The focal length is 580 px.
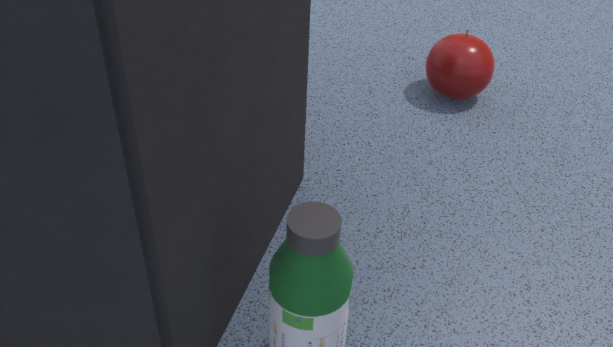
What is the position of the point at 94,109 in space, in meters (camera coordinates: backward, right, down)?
(-0.228, -0.083, -0.025)

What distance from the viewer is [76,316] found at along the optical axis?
329 mm

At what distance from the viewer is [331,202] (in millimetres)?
522

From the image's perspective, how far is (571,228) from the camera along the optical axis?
0.505 m

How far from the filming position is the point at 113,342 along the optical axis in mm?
333

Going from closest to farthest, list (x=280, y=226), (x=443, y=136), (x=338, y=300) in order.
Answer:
(x=338, y=300) < (x=280, y=226) < (x=443, y=136)

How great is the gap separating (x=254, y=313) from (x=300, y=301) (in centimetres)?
11.2

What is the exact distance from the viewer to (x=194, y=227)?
31.4 cm

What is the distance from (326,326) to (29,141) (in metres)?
0.187

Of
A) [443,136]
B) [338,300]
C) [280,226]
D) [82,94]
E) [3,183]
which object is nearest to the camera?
[82,94]

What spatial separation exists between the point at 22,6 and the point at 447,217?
0.390 metres

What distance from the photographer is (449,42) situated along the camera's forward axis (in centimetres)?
63.6

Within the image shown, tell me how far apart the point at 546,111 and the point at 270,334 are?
1.468 feet

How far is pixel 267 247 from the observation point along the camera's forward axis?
1.557ft

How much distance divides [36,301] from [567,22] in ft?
2.640

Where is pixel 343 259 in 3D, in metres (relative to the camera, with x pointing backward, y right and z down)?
(-0.327, 0.021, 0.048)

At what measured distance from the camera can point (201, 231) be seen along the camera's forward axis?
325 millimetres

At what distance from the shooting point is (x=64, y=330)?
13.49 inches

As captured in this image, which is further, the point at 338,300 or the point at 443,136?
the point at 443,136

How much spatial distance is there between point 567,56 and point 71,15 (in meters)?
0.715

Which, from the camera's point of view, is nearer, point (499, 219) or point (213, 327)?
point (213, 327)

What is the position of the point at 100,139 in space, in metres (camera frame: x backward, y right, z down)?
(-0.236, -0.084, -0.014)
